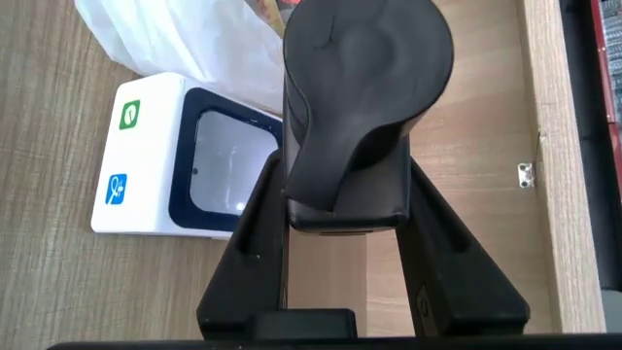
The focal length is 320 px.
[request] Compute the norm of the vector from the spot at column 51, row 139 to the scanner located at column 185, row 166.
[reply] ~0.077 meters
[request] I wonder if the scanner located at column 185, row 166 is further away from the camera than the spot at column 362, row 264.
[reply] no
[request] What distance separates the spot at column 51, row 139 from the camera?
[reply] ~0.176 meters
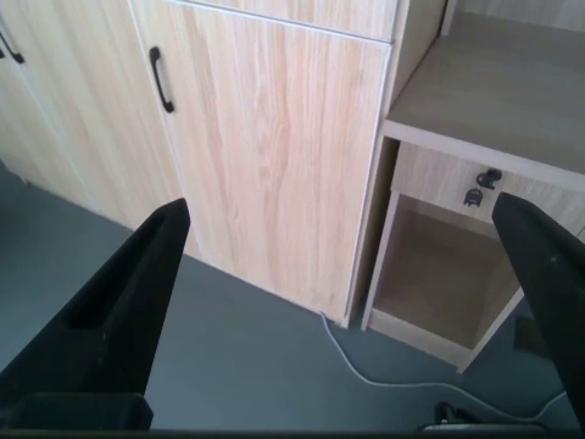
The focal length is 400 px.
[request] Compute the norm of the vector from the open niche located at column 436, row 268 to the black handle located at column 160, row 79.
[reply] ~0.825 meters
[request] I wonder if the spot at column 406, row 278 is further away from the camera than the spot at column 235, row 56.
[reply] yes
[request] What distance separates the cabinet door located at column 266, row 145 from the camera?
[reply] ~0.731 meters
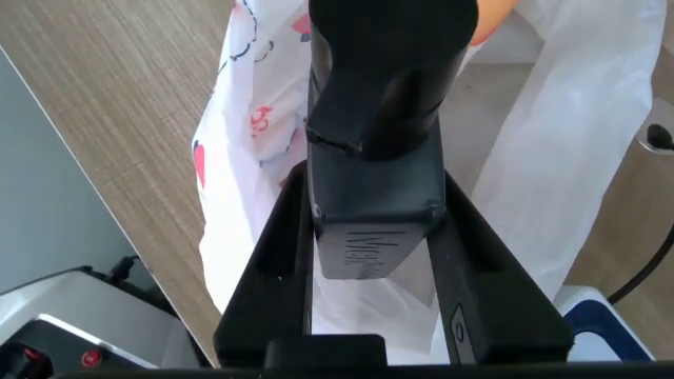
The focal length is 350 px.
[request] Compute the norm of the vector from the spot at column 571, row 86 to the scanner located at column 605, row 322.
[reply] ~0.128 meters
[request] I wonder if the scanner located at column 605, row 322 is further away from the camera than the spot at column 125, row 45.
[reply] no
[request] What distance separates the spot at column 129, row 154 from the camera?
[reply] ~0.223 meters
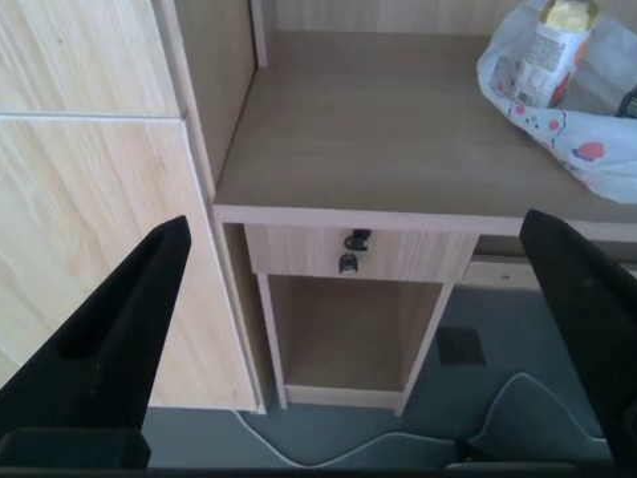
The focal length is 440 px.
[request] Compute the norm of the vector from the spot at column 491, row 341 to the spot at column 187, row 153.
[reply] ~0.967 meters
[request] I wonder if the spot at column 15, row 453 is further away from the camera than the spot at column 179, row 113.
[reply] no
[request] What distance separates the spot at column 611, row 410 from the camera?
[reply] ~0.092 meters
